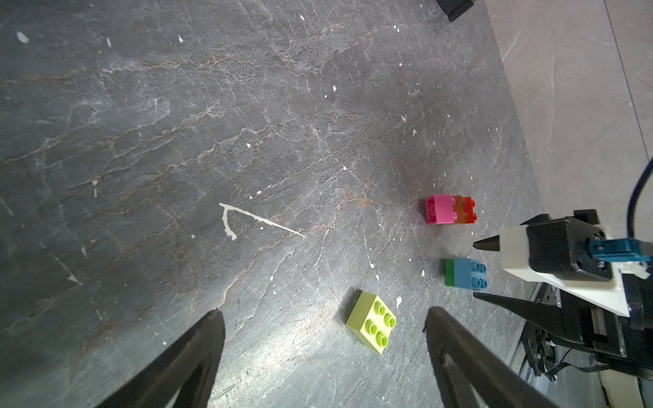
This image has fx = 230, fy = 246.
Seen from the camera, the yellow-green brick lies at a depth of 0.19 m.
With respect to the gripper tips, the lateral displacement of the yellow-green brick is 0.04 m to the right.
